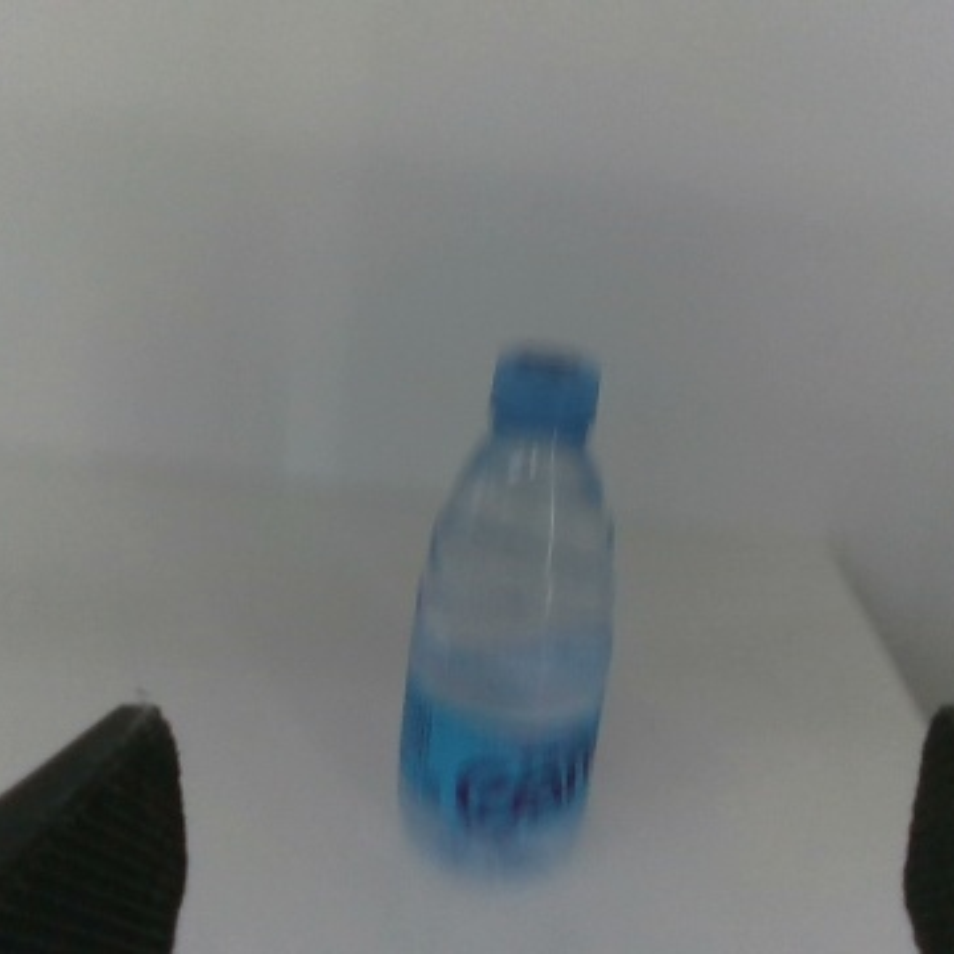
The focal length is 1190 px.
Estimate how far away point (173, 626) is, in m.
0.51
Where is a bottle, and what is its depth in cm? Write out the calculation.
Pixel: (512, 637)
Endpoints: (482, 864), (549, 354)
Size in the image = √((549 − 482)² + (864 − 354)²) = 514 px
Actual size ≈ 16.4 cm
Distance = focal length × actual size ÷ size in the image = 1190 × 16.4 ÷ 514 = 38.0 cm
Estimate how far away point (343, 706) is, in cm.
47.0
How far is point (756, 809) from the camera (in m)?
0.44
